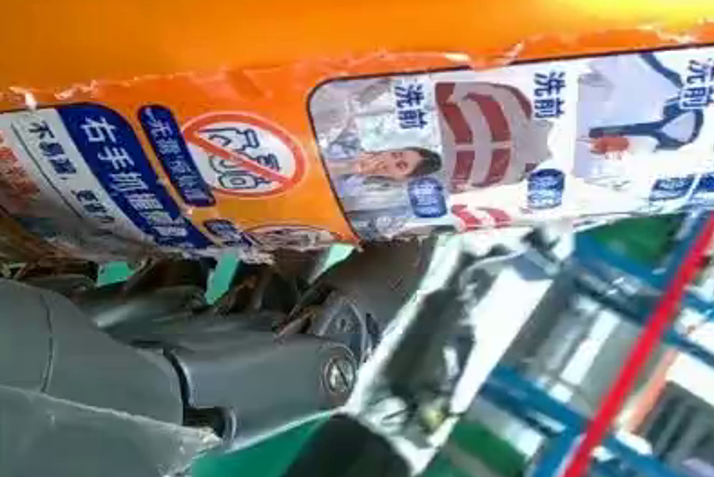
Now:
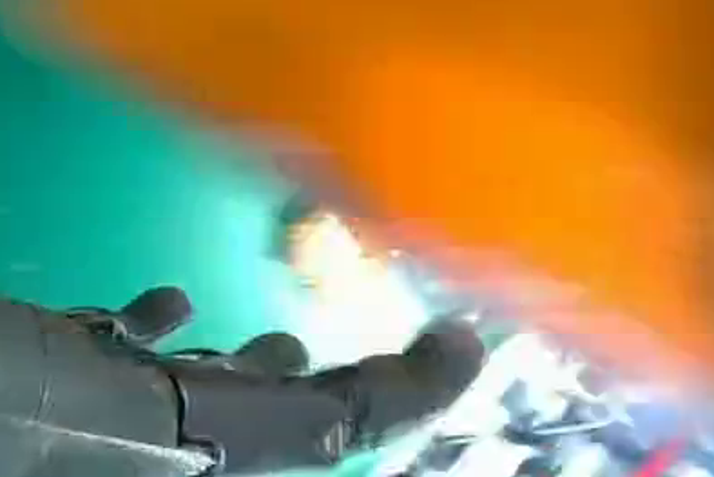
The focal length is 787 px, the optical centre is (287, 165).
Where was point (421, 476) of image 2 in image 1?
[450, 297]
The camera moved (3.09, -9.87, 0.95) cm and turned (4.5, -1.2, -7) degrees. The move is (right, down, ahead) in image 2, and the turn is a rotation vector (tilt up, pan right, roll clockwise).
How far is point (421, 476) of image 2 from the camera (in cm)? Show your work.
Match in image 1: (450, 297)
Lens distortion: small
Corrected for the turn = (450, 297) rotated by (-4.5, 1.2, 7) degrees = (449, 383)
Disparity in y = 383 - 476 = -93 px
Pixels from centre = 383 - 165 = 218 px
Depth = (focal length * move down - pixels from centre * move ahead) / disparity = (787 * (-9.87) - 218 * 0.95) / (-93) = (-7767.69 - 207.1) / (-93) = -7974.79 / (-93) = 85.8 cm
